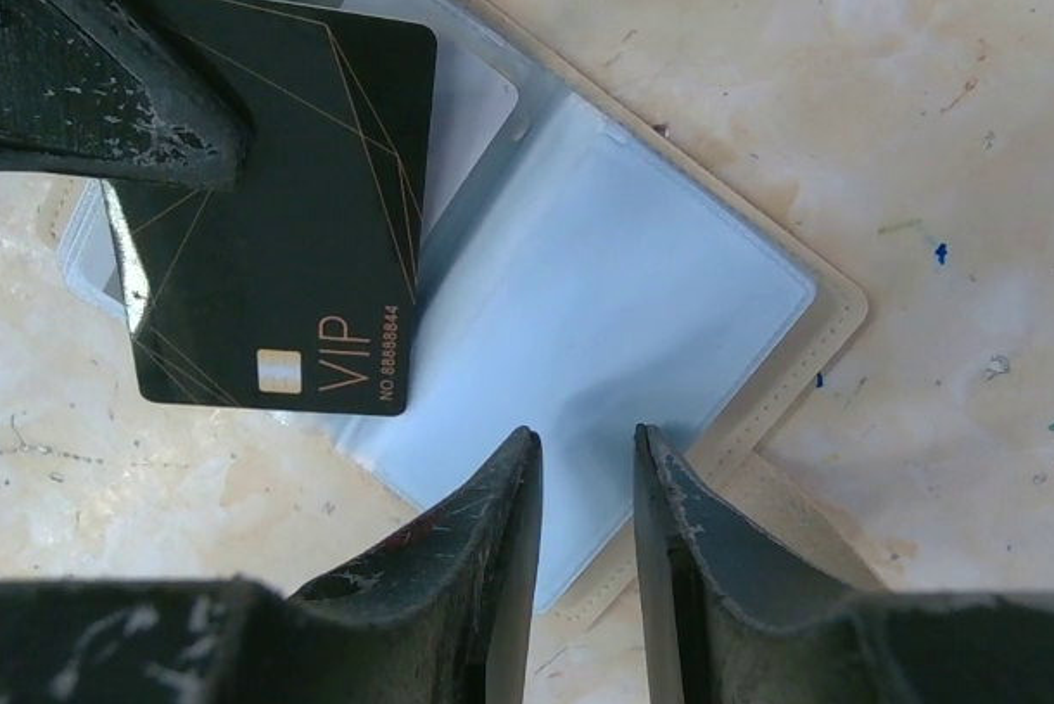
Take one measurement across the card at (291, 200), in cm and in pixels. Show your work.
Physical span ≈ 5.4 cm
Endpoints: (109, 188), (420, 210)
Apparent span = √((420 - 109)² + (210 - 188)²) = 312 px
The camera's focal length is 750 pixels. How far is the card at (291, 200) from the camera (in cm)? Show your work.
Depth = focal length · physical span / apparent span = 750 · 5.4 / 312 = 13.0 cm
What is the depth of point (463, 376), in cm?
16.2
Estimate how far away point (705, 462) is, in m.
0.163
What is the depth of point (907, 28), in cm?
13.8
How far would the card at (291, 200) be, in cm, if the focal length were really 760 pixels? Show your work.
Depth = focal length · physical span / apparent span = 760 · 5.4 / 312 = 13.2 cm
